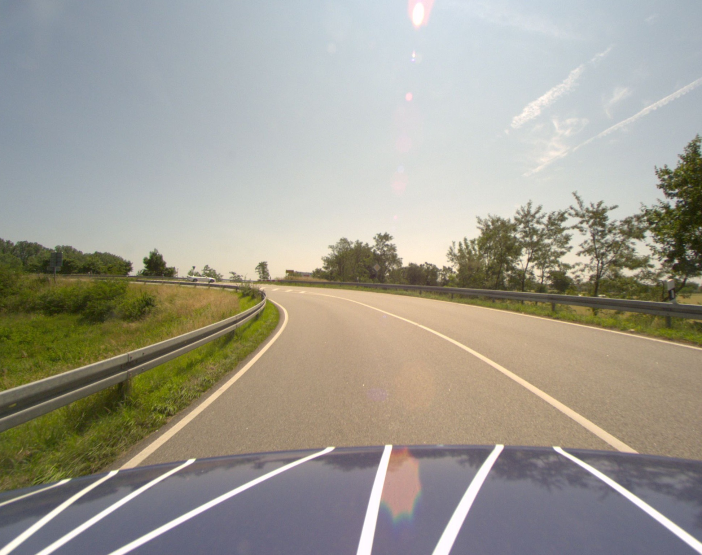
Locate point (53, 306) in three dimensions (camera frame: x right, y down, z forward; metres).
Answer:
(-34.72, 3.44, 43.38)

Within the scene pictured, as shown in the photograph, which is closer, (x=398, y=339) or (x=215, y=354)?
(x=215, y=354)

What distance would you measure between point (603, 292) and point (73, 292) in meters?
57.4

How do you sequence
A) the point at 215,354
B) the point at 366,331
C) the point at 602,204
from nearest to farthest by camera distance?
the point at 215,354 < the point at 366,331 < the point at 602,204

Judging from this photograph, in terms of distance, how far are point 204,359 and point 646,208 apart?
13578mm

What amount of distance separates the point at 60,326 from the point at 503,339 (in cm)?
4156

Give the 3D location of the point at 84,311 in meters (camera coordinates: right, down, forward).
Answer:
(-29.85, 3.91, 41.26)

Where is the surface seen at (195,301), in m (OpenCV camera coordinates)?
(-13.38, 2.15, 30.65)

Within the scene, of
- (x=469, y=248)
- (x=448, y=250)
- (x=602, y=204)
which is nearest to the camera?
(x=602, y=204)

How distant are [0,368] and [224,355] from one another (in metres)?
21.4

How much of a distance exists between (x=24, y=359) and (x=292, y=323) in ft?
65.7

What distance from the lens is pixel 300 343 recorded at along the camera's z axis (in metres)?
8.81

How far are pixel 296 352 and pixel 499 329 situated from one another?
5.64 m

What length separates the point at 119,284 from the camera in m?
43.0

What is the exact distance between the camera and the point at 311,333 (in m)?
10.2

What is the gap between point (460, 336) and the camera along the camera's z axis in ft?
27.2

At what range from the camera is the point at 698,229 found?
9914 mm

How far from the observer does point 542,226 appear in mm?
17941

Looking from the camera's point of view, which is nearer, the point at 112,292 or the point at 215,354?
the point at 215,354

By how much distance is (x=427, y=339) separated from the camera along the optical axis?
8238 millimetres

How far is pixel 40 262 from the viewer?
84.9 meters

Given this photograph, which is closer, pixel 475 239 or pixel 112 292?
pixel 475 239

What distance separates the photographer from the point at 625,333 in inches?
286
